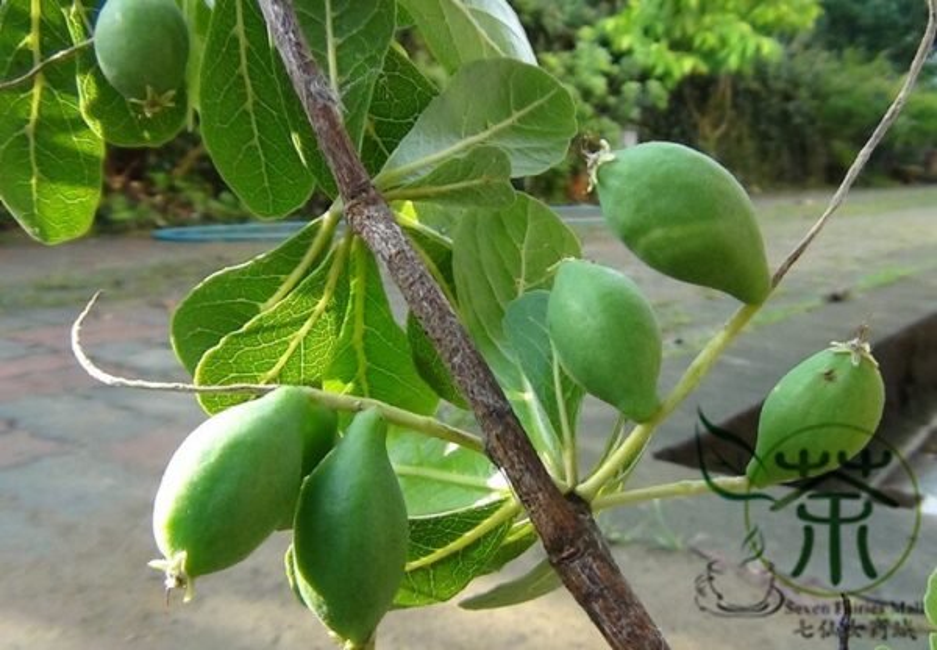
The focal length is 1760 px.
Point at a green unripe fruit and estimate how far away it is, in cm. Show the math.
Location: (350, 532)
Edge pixels: (344, 638), (363, 413)
Span in pixels = √((363 - 344)² + (638 - 413)²) = 226 px
True span ≈ 3.0 cm
Depth = focal length × true span / span in pixels = 1760 × 3.0 / 226 = 23.4 cm
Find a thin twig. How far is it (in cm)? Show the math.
Location: (269, 388)
Edge pixels: (72, 350), (478, 438)
Span in pixels = √((478 - 72)² + (438 - 350)²) = 415 px
True span ≈ 5.8 cm
Depth = focal length × true span / span in pixels = 1760 × 5.8 / 415 = 24.6 cm
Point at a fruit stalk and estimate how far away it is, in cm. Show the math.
Location: (667, 405)
Edge pixels: (586, 499), (755, 305)
Span in pixels = √((755 - 586)² + (499 - 305)²) = 257 px
True span ≈ 3.7 cm
Depth = focal length × true span / span in pixels = 1760 × 3.7 / 257 = 25.3 cm
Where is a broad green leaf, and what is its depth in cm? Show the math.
Location: (500, 282)
Edge pixels: (503, 210), (553, 466)
Span in pixels = √((553 - 503)² + (466 - 210)²) = 261 px
True span ≈ 4.4 cm
Depth = focal length × true span / span in pixels = 1760 × 4.4 / 261 = 29.7 cm
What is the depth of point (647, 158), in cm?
24.6
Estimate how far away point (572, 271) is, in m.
0.26
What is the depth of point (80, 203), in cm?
35.7
